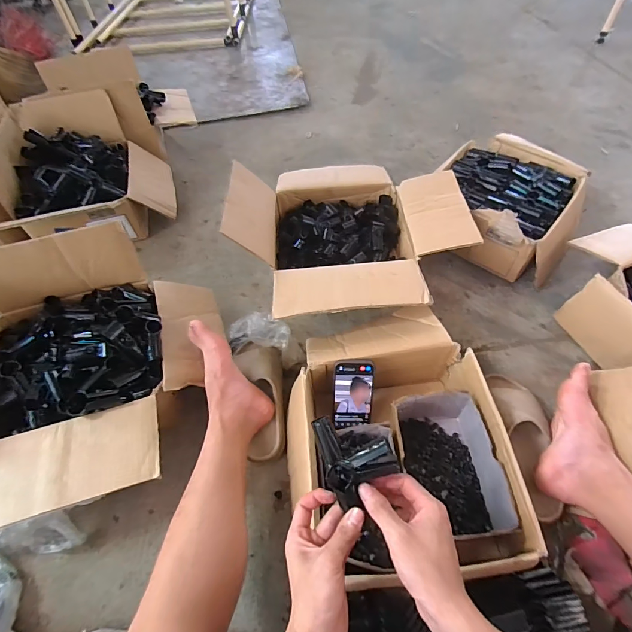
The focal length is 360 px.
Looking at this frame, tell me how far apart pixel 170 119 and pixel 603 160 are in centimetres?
140.4

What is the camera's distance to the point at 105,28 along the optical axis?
2.04 m

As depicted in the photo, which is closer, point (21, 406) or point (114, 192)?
point (21, 406)

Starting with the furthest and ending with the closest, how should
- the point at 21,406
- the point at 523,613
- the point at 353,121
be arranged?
the point at 353,121 > the point at 21,406 > the point at 523,613

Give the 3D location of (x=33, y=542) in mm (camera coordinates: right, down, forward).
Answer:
(-469, 376, 595)

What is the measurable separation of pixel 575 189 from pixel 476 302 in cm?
40.9

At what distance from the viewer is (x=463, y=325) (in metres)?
0.82

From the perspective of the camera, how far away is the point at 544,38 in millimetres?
1736

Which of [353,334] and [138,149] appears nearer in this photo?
[353,334]

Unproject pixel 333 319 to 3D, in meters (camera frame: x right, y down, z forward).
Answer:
(0.042, 0.008, 0.857)

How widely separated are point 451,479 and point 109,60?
60.39 inches

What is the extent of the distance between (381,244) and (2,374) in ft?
2.65

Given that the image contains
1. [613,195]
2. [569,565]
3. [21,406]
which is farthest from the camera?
[613,195]

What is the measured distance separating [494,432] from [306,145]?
44.73 inches

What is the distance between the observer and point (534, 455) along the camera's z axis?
2.001ft

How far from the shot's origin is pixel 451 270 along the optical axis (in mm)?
925

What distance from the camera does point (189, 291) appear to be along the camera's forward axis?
78.9 cm

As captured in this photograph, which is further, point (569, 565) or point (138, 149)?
point (138, 149)

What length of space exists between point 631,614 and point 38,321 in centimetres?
107.1

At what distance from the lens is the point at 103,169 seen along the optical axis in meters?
0.95

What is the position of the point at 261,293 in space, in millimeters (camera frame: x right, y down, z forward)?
(-141, -58, 934)

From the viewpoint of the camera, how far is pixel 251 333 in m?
0.72

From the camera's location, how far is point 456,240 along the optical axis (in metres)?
0.76
